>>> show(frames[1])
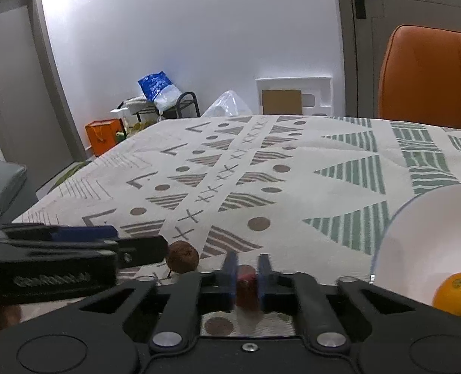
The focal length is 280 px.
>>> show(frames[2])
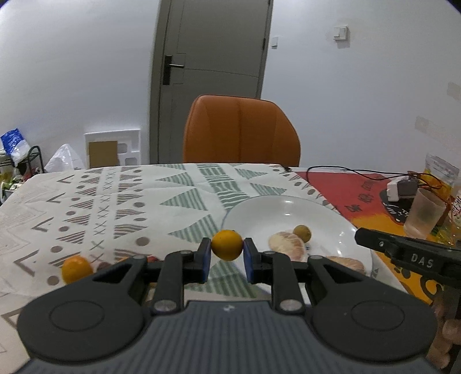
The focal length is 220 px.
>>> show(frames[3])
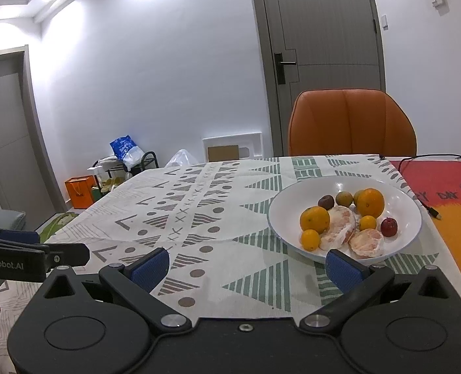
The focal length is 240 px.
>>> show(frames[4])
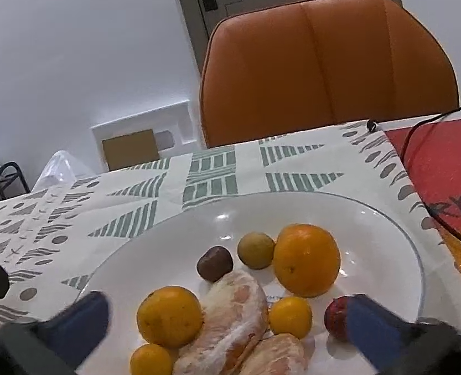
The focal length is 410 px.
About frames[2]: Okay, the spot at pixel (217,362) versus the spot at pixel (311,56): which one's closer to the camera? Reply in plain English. I'd say the spot at pixel (217,362).
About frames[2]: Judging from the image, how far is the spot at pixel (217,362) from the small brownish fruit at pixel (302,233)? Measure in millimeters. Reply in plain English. 272mm or so.
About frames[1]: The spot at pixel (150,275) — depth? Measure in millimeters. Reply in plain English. Close to 214mm.
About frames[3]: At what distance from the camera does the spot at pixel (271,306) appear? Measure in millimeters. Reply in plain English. The depth is 222mm.
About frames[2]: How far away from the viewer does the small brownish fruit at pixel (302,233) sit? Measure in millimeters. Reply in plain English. 288mm from the camera.
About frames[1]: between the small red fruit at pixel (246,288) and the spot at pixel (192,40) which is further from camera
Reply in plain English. It would be the spot at pixel (192,40).
